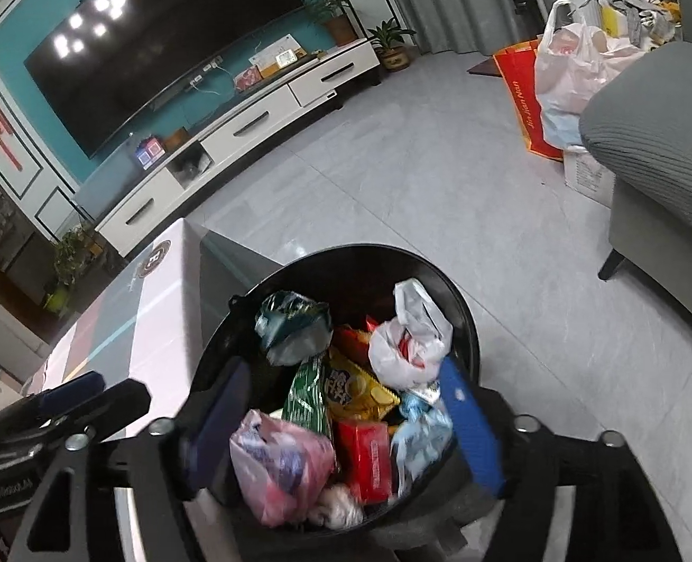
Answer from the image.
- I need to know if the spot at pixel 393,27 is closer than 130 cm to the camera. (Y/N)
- N.
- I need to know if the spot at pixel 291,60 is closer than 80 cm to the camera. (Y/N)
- N.
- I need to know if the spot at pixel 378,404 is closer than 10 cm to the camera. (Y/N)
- N.
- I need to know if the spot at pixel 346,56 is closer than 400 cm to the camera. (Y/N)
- Y.
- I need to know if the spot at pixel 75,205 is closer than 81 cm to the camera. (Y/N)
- N.
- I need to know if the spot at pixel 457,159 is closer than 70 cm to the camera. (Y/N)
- N.
